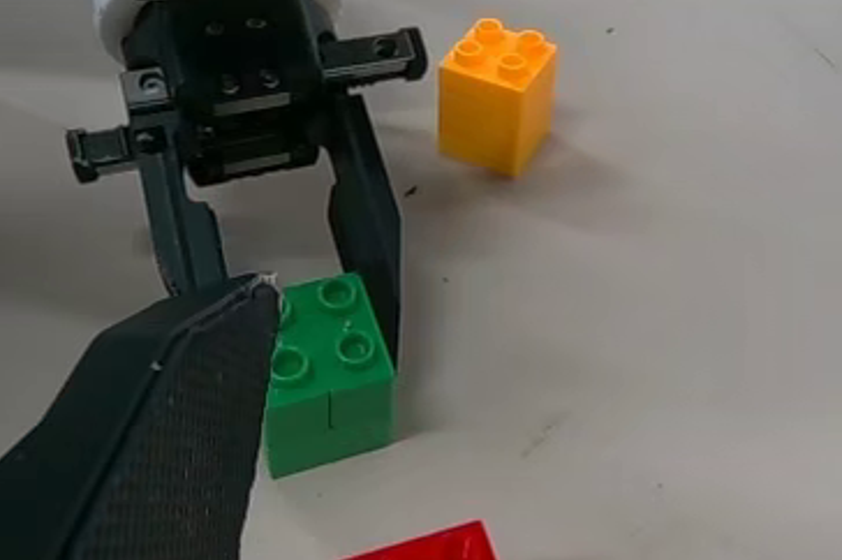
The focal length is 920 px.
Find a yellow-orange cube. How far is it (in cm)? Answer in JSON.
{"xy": [496, 93], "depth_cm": 28.8}
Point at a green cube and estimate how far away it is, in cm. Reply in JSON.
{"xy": [329, 401], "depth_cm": 20.5}
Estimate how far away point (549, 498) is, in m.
0.219
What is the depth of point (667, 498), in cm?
22.1
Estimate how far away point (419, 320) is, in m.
0.258
